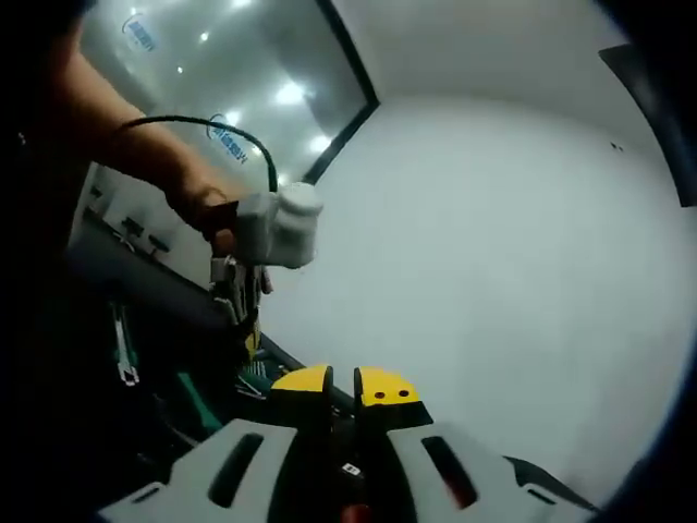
what depth is the surface at column 267, row 99 at
Answer:
77.0 cm
what depth is the white tabletop at column 512, row 272 at
Answer:
54.2 cm
what depth is the surface at column 328, row 198 at
Answer:
99.5 cm
what depth is the surface at column 389, row 116 at
Answer:
118.9 cm
what depth is the surface at column 456, row 396 at
Answer:
46.3 cm
what depth is the surface at column 246, row 101 at
Answer:
70.2 cm
Depth reading at the surface at column 328, row 153?
Answer:
114.7 cm
Give me the depth of the surface at column 206, row 175.
Answer:
17.8 cm
